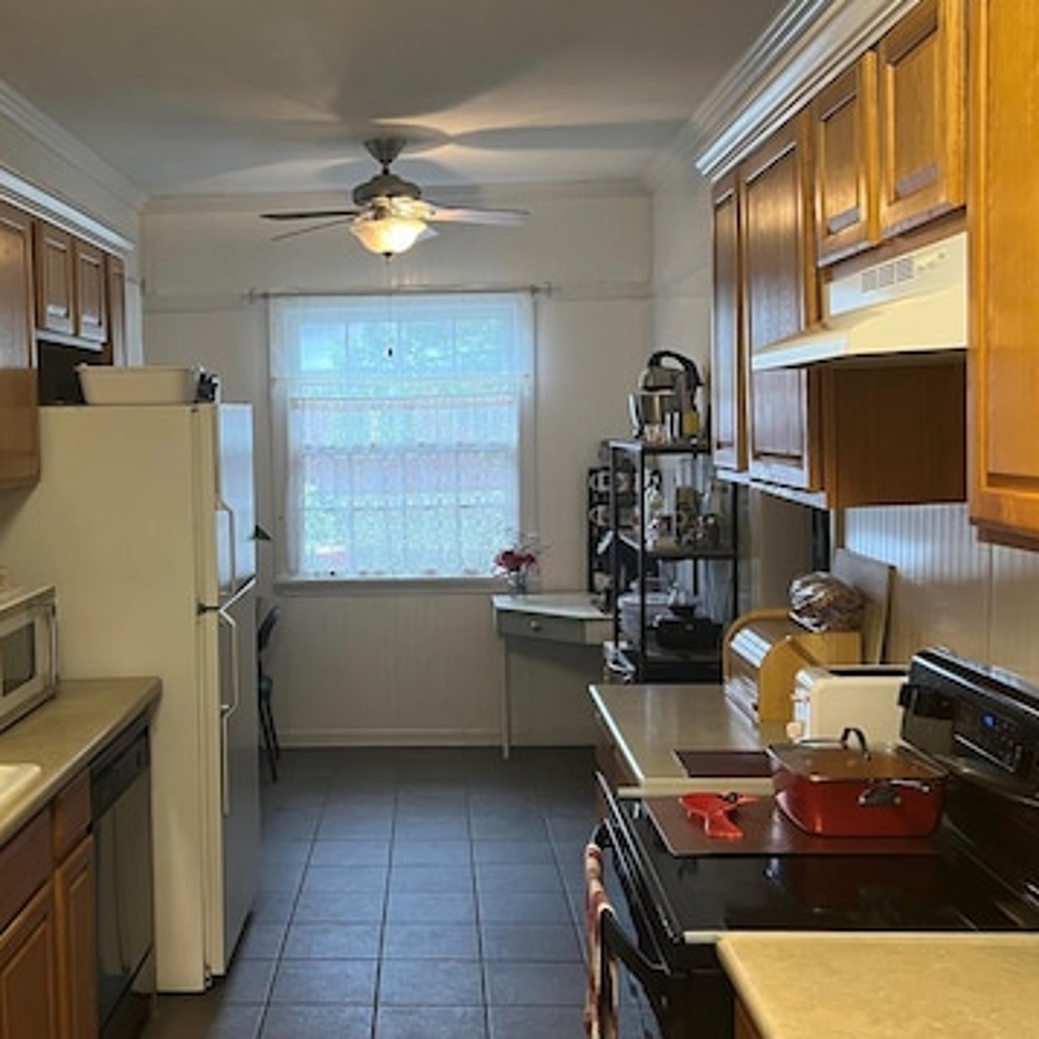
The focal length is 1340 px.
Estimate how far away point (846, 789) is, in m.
2.320
